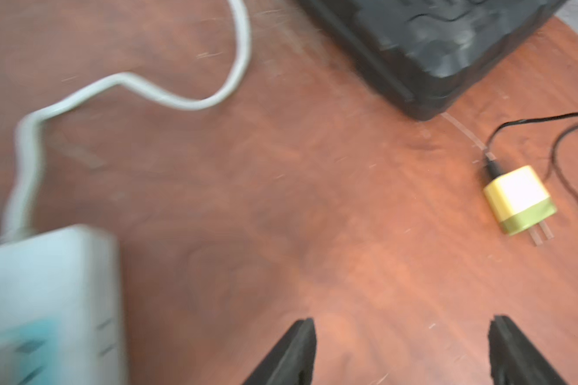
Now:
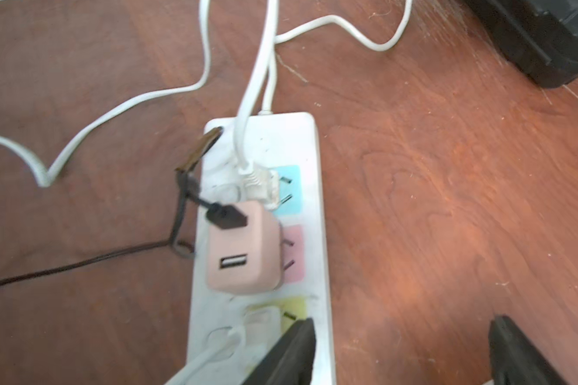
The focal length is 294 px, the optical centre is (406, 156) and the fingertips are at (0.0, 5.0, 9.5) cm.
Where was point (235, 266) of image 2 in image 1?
out of view
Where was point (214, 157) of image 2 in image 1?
out of view
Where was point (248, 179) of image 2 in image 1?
out of view
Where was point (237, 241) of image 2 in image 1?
out of view
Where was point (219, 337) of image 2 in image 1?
out of view
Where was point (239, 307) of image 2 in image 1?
out of view
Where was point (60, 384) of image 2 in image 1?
out of view
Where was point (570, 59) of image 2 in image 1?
[430, 95]
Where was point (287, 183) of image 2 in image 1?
[31, 352]
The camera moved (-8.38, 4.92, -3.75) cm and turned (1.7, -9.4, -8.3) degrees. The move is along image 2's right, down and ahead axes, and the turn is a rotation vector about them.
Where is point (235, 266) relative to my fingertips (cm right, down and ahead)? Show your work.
Same point in image 1: out of view, so can't triangulate
Estimated depth ≈ 14.6 cm
Right of the camera ≈ -8.5 cm
Down from the camera ≈ 5.1 cm
From the fingertips = (right, down, depth) - fingertips = (-8.5, 5.1, 14.6) - (0.0, 5.0, 9.5) = (-8.5, 0.1, 5.1) cm
If I closed now, would that point be between the fingertips? no
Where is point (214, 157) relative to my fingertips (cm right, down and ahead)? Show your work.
Same point in image 1: out of view, so can't triangulate
Estimated depth ≈ 20.3 cm
Right of the camera = (x - centre x) × depth / focal length = (214 - 406) × 20.3 / 294 = -13.3 cm
Down from the camera = (y - centre y) × depth / focal length = (157 - 156) × 20.3 / 294 = 0.1 cm
From the fingertips = (right, down, depth) - fingertips = (-13.3, 0.1, 20.3) - (0.0, 5.0, 9.5) = (-13.3, -4.9, 10.8) cm
If I closed now, would that point be between the fingertips? no
